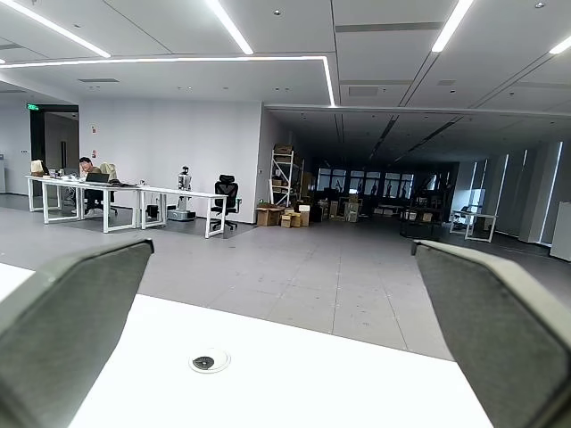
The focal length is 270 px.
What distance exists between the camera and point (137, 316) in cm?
47.9

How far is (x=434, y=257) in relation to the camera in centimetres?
8.7

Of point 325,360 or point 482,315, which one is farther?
point 325,360

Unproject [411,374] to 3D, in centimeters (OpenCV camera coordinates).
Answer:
(18.3, 20.9, 39.1)

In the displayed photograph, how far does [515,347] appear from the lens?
0.058 meters

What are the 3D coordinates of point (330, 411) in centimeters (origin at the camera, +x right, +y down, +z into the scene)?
(5.4, 21.3, 31.6)

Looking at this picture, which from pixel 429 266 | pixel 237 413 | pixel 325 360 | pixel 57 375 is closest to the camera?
pixel 57 375

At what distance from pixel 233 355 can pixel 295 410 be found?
0.126m

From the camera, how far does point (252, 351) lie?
41.1 cm

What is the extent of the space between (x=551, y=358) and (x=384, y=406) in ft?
1.137

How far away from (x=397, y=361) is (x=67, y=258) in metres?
0.462

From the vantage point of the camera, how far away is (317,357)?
0.413 m

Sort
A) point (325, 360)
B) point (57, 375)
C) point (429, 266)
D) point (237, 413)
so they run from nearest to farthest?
point (57, 375) < point (429, 266) < point (237, 413) < point (325, 360)

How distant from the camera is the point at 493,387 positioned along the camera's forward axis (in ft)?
0.210

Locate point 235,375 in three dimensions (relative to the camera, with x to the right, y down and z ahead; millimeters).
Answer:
(-66, 195, 360)

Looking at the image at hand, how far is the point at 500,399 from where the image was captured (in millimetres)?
62

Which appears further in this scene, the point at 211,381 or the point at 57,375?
the point at 211,381

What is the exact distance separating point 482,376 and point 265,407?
0.307m

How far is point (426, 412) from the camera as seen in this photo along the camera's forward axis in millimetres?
324

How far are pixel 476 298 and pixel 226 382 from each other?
0.353 m

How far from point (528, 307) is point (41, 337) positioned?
9.9 cm

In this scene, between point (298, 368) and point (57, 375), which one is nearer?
point (57, 375)

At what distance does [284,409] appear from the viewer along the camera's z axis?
1.025 feet
